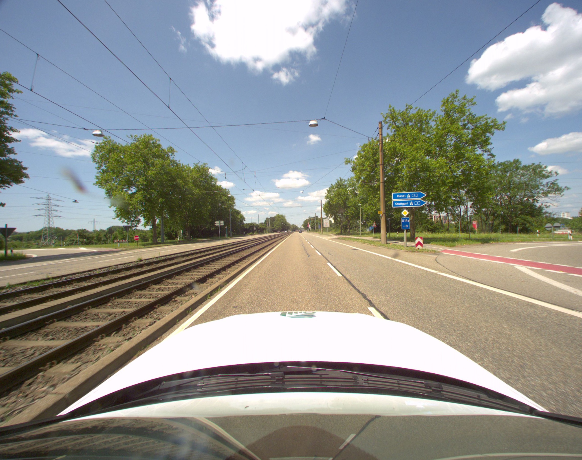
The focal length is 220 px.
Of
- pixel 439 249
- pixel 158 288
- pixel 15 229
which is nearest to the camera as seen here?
pixel 158 288

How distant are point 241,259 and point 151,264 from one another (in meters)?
4.55

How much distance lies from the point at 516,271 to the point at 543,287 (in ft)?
8.07

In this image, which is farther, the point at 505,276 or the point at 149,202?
the point at 149,202

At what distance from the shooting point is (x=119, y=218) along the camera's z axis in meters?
35.0

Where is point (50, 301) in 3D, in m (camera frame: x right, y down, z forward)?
(-5.46, 1.61, 4.86)

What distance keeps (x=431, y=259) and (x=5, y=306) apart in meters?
14.3

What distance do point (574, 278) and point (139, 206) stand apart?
3849cm

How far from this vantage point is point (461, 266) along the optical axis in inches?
338

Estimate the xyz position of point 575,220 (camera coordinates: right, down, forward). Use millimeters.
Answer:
(72919, -2078, 56660)

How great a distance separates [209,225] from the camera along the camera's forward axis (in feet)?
247

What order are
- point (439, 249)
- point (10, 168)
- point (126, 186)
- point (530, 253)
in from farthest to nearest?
point (126, 186) → point (10, 168) → point (439, 249) → point (530, 253)

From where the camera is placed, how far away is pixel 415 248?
15.2m

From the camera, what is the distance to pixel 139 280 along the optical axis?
7126 mm

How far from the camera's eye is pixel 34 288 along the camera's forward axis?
628 cm

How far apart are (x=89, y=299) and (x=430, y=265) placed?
11.3m

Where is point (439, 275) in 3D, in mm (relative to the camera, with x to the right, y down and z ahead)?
(4684, 1503, 7077)

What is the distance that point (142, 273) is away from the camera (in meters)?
8.59

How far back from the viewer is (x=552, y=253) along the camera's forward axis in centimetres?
1292

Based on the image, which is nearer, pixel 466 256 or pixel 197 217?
pixel 466 256

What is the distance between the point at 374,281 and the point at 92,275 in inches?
421

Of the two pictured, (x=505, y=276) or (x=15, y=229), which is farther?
(x=15, y=229)

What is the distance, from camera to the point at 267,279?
6.80 metres
